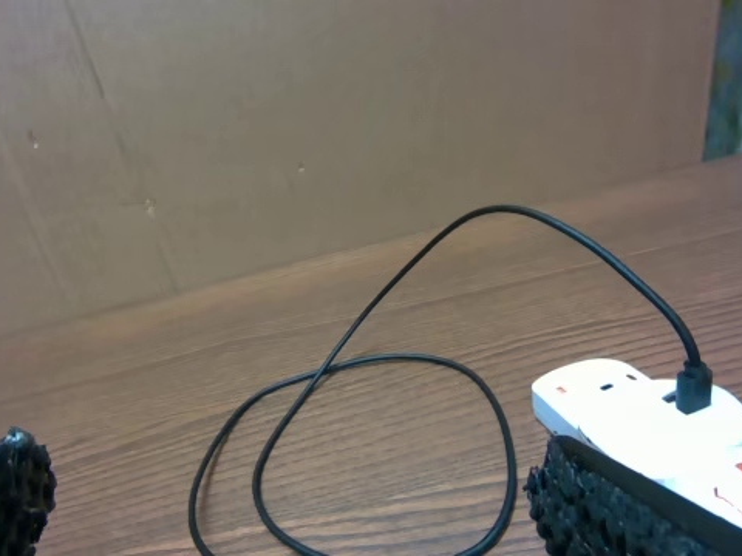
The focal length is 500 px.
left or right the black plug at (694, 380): right
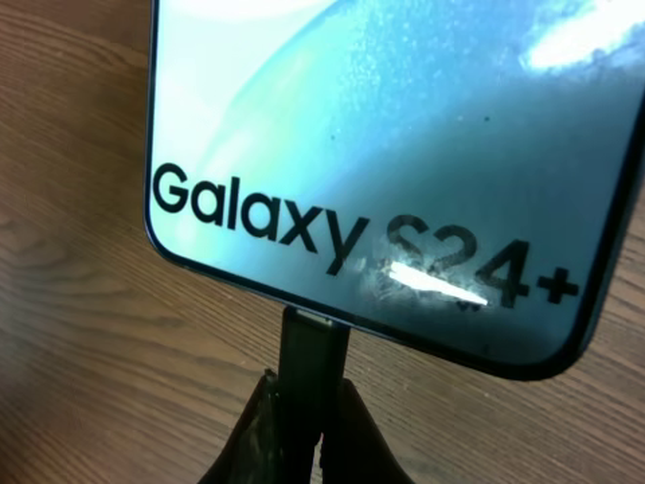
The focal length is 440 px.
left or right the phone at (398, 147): right
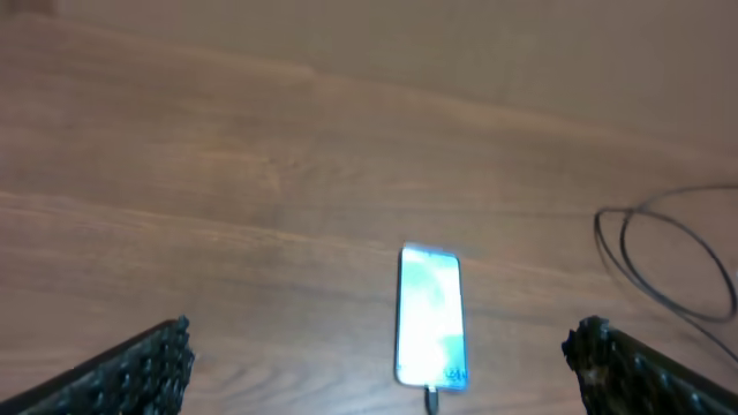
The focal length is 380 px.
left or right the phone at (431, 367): right
